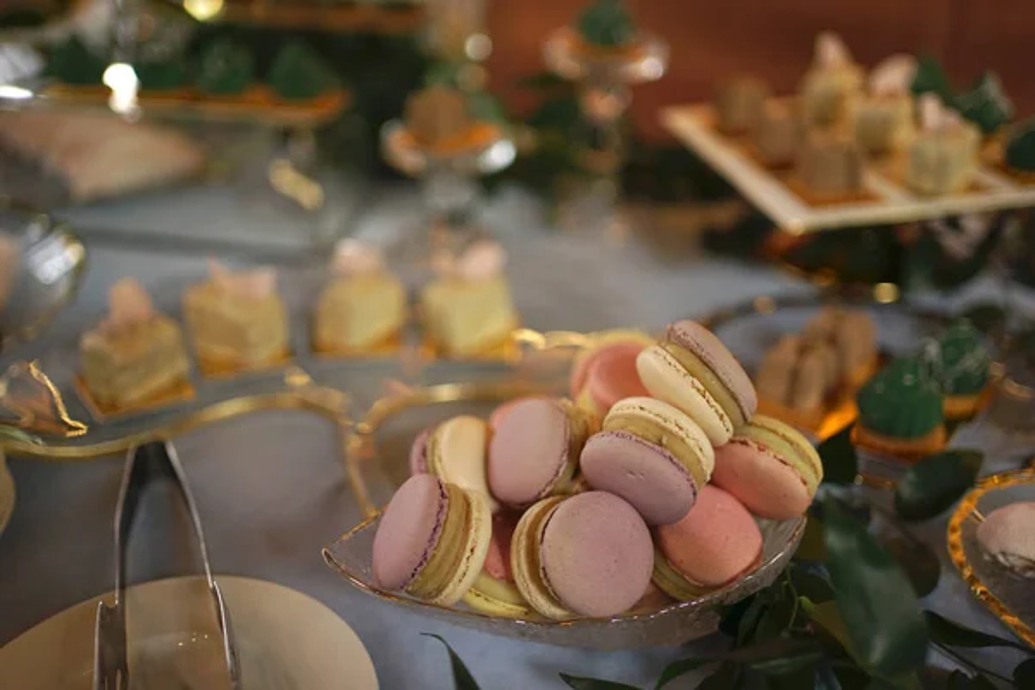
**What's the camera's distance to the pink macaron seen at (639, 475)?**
508 mm

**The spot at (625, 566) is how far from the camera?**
508 mm

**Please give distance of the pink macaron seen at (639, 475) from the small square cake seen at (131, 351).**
310 mm

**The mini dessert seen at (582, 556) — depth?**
503 mm

